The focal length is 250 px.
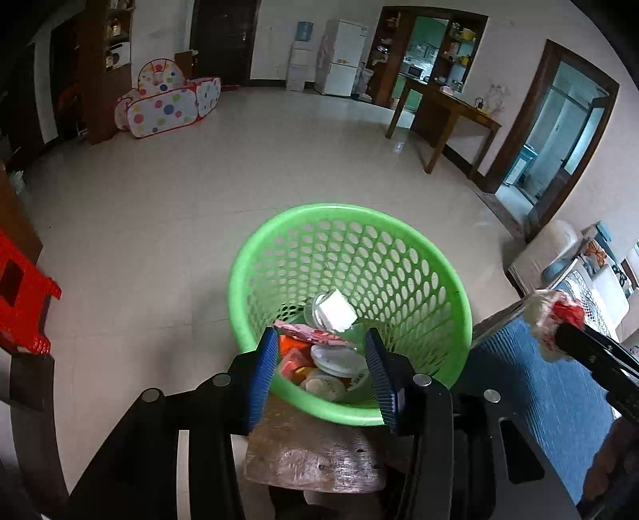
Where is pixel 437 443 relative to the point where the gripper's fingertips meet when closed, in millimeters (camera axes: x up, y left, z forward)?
(-9, -31, -84)

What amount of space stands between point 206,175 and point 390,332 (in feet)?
4.822

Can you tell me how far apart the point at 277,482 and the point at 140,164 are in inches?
79.87

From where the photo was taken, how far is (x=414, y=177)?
6.121 ft

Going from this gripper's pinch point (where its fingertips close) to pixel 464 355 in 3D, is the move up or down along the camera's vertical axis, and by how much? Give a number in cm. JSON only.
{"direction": "down", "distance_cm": 5.0}

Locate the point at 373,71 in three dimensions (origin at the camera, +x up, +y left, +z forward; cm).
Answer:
(350.3, -95.2, 316.5)

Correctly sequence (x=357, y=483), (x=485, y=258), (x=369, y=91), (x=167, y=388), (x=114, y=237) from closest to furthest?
1. (x=357, y=483)
2. (x=167, y=388)
3. (x=114, y=237)
4. (x=485, y=258)
5. (x=369, y=91)

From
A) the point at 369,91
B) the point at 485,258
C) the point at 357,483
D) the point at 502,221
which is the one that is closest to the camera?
the point at 357,483

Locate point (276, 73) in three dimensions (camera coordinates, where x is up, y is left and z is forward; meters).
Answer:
(3.299, 0.701, 3.064)

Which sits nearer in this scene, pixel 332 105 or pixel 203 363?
pixel 203 363

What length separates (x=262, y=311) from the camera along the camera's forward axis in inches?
11.67

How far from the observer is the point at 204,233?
107.5 cm

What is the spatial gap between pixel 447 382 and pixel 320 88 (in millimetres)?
4380

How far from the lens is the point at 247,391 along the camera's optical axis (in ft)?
0.235

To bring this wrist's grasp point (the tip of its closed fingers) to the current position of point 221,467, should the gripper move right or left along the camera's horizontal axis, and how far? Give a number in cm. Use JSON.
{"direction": "left", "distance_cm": 2.3}

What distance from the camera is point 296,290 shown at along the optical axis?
0.398m

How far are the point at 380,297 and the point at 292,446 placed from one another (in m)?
0.289

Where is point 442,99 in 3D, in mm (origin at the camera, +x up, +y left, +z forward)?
(1525, -1084, 1564)

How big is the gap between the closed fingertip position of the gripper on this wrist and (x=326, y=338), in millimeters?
271

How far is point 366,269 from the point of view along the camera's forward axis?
381mm

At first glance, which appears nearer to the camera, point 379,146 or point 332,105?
point 379,146

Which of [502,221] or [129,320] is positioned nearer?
[129,320]

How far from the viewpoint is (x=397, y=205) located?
1.523m

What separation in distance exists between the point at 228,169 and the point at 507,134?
258.1 centimetres

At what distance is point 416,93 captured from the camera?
10.246 ft

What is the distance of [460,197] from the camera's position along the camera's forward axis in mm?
1863

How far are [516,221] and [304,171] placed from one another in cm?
222.6
